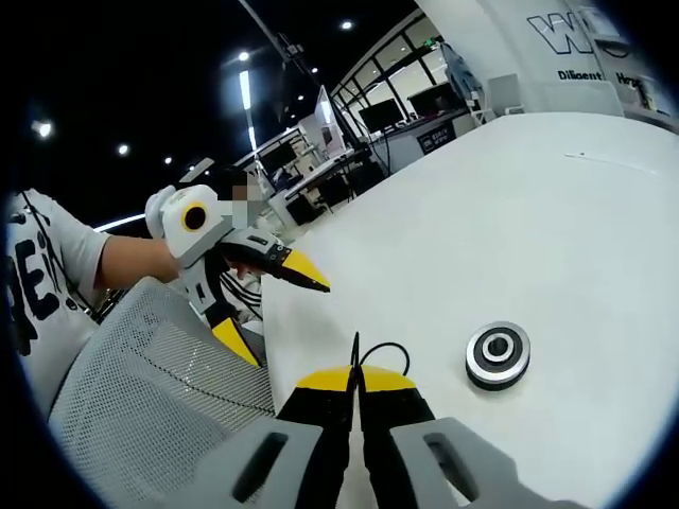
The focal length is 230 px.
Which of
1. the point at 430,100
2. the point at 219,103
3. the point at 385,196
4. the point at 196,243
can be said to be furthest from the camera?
the point at 219,103

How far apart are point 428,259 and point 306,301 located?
6.65 inches

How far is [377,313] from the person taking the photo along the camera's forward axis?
0.214 meters

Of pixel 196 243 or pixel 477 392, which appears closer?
pixel 477 392

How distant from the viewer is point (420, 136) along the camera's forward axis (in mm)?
1803

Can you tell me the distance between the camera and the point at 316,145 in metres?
3.887

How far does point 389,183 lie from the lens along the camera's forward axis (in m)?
0.563

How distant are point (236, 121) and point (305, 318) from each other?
463.2cm

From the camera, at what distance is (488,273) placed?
6.85 inches

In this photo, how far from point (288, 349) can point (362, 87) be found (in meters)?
5.028

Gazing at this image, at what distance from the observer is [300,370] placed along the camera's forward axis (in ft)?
0.652

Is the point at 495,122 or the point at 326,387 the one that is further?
the point at 495,122

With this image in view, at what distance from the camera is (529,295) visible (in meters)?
0.131

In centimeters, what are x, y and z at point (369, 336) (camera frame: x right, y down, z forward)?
(1.8, 6.9, 19.4)

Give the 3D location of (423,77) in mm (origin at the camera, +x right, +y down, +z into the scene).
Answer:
(1185, -2912, 2558)

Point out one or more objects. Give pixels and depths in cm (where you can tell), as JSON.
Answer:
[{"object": "banded wheel", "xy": [498, 353], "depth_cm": 10.1}, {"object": "pinched ring", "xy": [384, 351]}]

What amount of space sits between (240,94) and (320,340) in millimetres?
4153

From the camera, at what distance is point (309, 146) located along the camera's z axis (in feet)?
12.648
